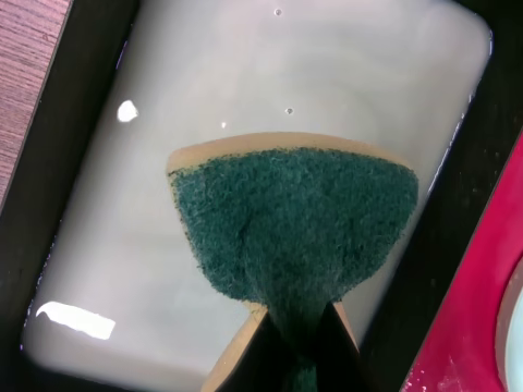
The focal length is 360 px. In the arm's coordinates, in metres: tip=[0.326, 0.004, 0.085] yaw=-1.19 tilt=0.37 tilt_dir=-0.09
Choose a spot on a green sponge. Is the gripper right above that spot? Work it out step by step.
Green sponge: pixel (296, 200)
Going straight down, the gripper lands at: (300, 322)
Error right in the image: about -0.001 m
Error up in the image: about 0.034 m
Image right, in the arm's axes = (cos(yaw), sin(yaw)) = (cos(-1.19), sin(-1.19)) = (0.372, -0.928)
Image up, in the arm's axes = (-sin(yaw), cos(yaw)) = (0.928, 0.372)
Move = error right * image right + error up * image up = -0.001 * (0.372, -0.928) + 0.034 * (0.928, 0.372) = (0.031, 0.014) m
Target = tip + move = (0.326, 0.004) + (0.031, 0.014) = (0.357, 0.018) m
Length of the move = sqrt(0.031^2 + 0.014^2) = 0.034 m
Lined up (within 0.02 m)? 0.034 >= 0.02, so no
